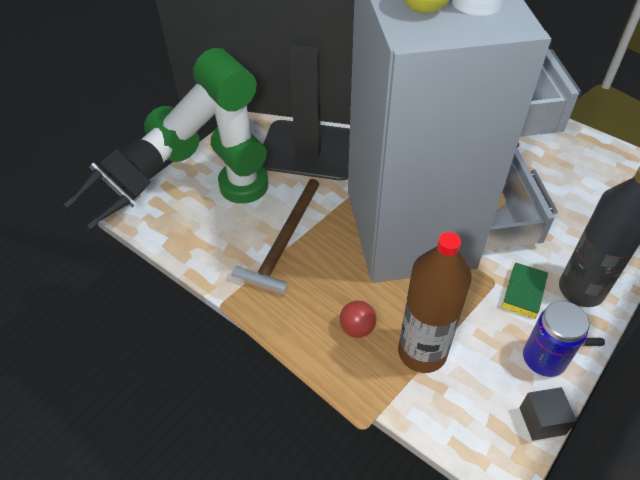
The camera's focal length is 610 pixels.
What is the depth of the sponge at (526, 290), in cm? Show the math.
Actual span ≈ 6.2 cm
Endpoints: (508, 286), (542, 295)
Span in the image = √((542 − 508)² + (295 − 286)²) = 35 px
Distance from the camera = focal length × actual span / span in the image = 610 × 6.2 / 35 = 108.1 cm
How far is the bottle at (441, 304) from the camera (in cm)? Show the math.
Actual span ≈ 8.2 cm
Endpoints: (408, 294), (461, 310)
Span in the image = √((461 − 408)² + (310 − 294)²) = 55 px
Distance from the camera = focal length × actual span / span in the image = 610 × 8.2 / 55 = 90.9 cm
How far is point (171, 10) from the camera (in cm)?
120.1
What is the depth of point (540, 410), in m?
0.955
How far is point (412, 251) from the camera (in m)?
1.119
